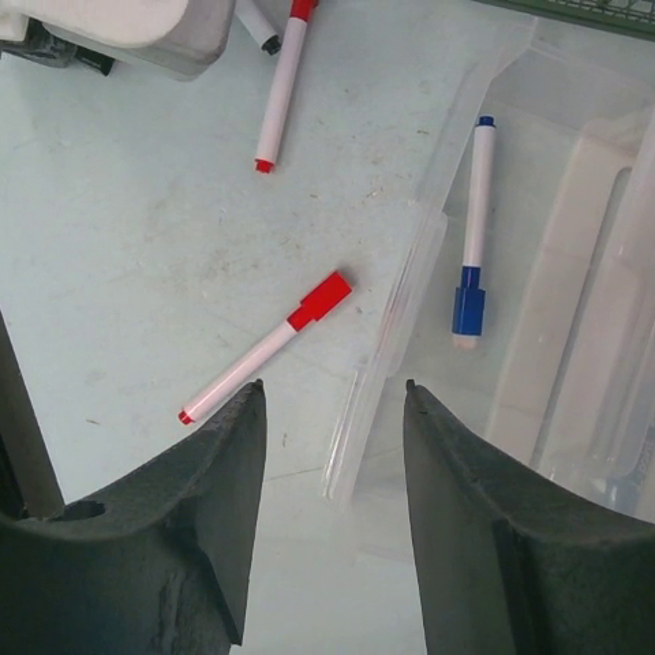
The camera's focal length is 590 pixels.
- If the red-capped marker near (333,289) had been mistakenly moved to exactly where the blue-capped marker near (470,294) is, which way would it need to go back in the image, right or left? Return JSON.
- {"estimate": "left"}
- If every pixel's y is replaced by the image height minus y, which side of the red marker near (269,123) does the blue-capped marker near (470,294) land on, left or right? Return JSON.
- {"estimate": "right"}
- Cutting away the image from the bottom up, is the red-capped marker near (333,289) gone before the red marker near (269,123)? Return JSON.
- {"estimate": "yes"}
